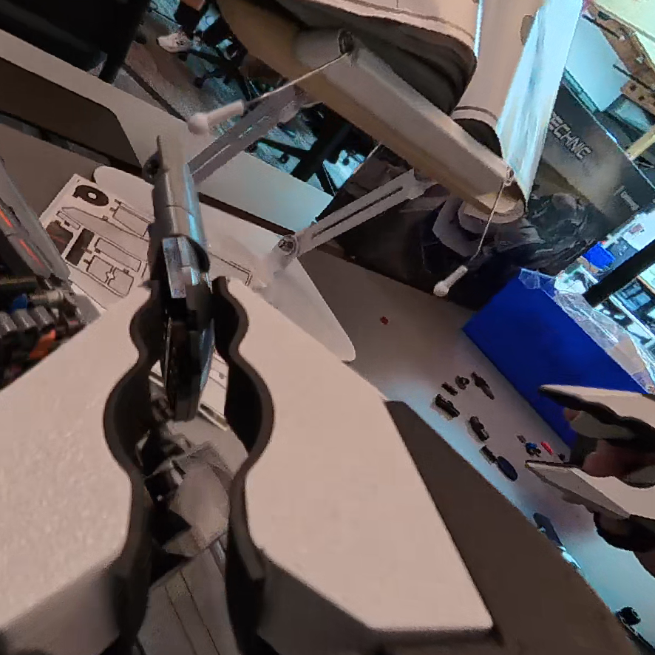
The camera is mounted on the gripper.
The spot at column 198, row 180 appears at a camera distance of 41 centimetres.
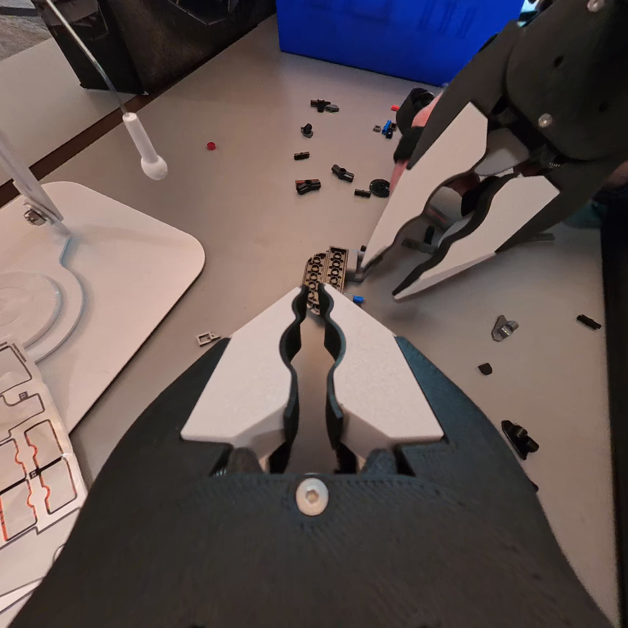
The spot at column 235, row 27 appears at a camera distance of 36 centimetres.
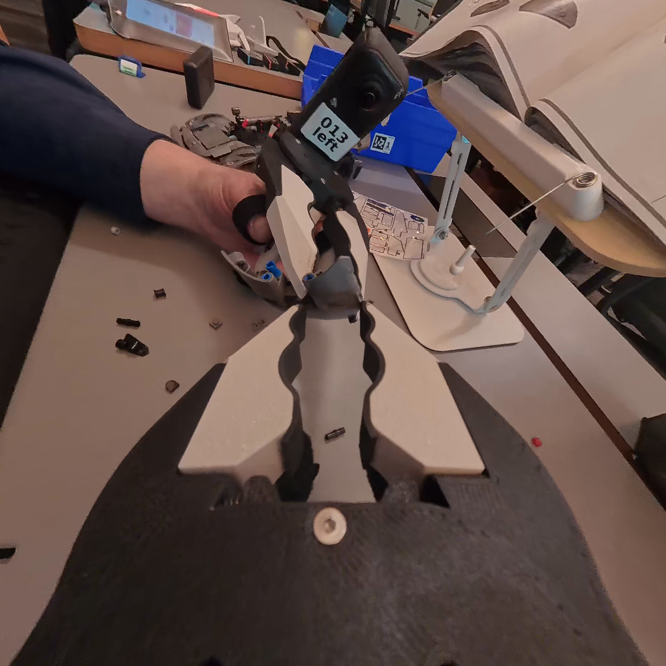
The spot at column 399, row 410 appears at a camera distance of 8 centimetres.
